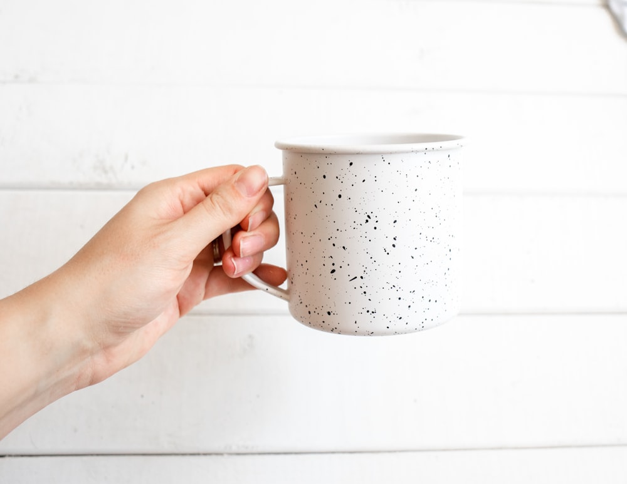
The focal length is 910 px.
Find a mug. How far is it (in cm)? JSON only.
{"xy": [371, 231], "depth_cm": 38.1}
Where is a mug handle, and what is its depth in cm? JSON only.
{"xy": [251, 275], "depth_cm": 43.0}
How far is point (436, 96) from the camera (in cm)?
51.1
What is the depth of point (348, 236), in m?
0.384
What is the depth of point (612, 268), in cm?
51.9
